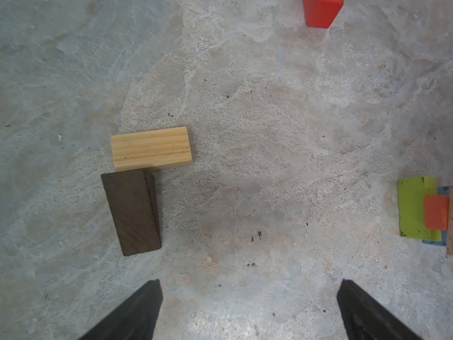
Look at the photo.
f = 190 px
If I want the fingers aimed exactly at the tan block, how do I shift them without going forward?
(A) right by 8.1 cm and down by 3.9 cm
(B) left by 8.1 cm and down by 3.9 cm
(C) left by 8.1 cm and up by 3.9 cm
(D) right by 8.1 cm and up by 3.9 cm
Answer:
C
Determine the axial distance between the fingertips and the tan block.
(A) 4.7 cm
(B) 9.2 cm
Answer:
B
